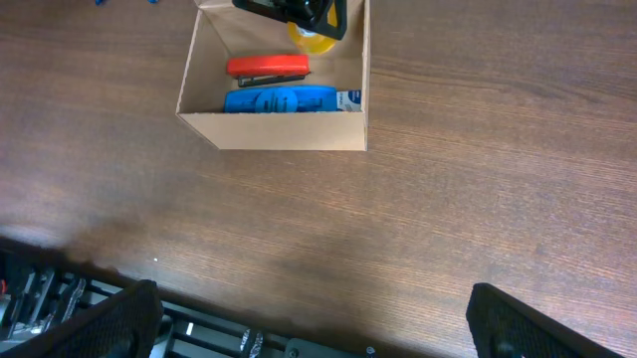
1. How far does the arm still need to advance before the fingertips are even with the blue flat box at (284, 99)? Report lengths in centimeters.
about 32.7 centimetres
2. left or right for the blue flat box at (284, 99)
left
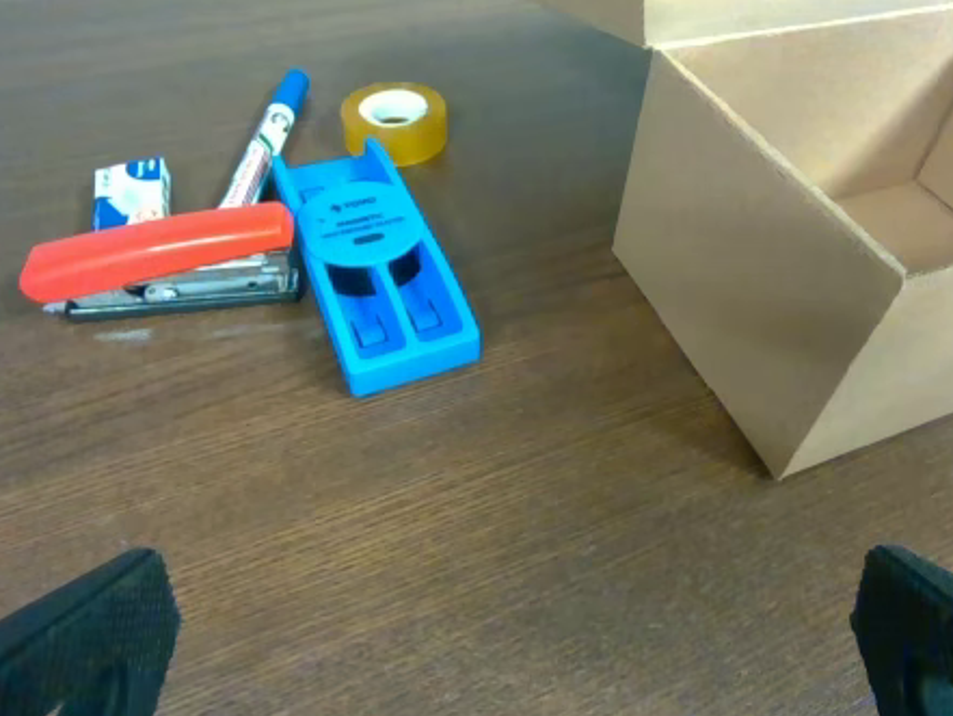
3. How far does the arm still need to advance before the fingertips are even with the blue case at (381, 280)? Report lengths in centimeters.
about 19.2 centimetres
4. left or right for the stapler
left
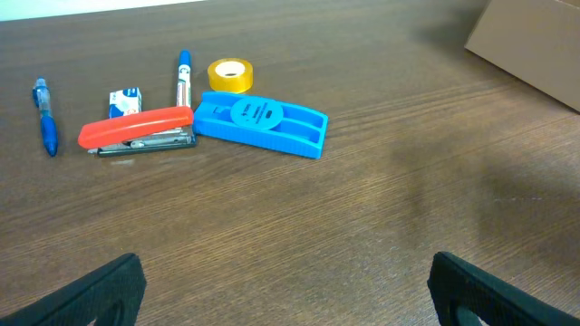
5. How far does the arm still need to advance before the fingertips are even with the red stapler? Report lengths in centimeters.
about 18.4 centimetres
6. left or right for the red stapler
left
